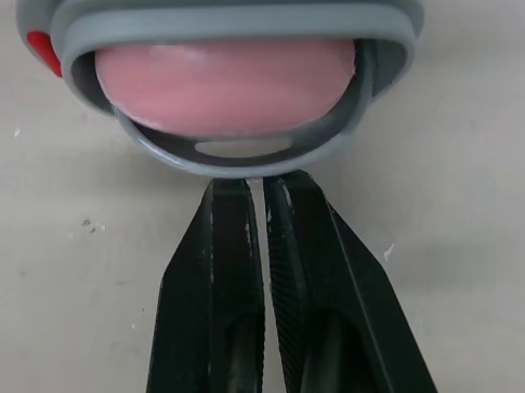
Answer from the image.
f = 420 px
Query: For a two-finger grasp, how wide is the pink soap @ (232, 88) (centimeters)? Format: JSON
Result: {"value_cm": 1.4}
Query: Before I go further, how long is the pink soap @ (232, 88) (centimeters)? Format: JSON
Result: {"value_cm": 4.0}
